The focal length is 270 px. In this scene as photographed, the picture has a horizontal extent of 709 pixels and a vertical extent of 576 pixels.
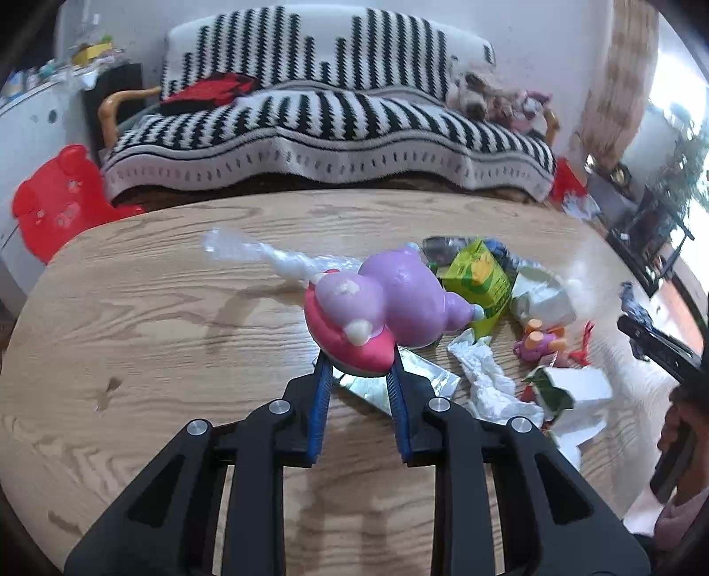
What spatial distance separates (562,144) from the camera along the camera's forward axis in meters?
1.463

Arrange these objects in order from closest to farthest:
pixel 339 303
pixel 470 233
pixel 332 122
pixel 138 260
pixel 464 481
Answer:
pixel 464 481 → pixel 339 303 → pixel 138 260 → pixel 470 233 → pixel 332 122

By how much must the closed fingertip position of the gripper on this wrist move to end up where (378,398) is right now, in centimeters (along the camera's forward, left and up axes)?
(5.3, -1.7, -4.4)

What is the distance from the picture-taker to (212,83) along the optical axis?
0.715 meters

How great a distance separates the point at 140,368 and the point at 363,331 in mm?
212

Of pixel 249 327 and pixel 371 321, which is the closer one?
pixel 371 321

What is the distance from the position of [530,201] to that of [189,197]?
120.7cm

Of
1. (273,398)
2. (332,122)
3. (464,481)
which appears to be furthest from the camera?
(332,122)

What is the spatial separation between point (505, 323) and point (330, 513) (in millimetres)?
237

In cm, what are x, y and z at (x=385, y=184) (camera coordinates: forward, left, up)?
(76.0, -9.1, 30.9)

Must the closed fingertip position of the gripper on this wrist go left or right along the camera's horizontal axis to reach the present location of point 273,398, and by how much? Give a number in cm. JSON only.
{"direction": "left", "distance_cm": 6.0}

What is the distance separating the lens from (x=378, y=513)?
0.442ft

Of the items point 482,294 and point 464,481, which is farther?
point 482,294

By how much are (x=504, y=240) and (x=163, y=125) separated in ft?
3.041

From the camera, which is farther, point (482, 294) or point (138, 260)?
point (138, 260)

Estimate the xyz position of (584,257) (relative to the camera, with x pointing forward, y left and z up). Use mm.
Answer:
(367, -423, 58)

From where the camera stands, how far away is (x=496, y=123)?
0.824m

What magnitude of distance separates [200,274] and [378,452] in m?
0.239

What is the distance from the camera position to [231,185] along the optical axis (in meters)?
0.667

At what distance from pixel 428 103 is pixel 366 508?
4.397ft

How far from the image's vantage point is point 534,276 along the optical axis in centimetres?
23.3

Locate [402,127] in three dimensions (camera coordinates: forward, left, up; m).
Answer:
(0.662, -0.132, 0.453)

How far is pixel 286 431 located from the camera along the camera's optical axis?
2.73 inches

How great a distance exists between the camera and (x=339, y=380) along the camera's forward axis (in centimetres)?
19.7

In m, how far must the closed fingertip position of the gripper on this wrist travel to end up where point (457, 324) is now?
0.058

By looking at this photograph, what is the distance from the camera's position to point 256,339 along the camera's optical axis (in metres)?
0.214

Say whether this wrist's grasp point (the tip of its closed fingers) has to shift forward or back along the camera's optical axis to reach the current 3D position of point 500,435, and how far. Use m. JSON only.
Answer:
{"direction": "back", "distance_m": 0.066}
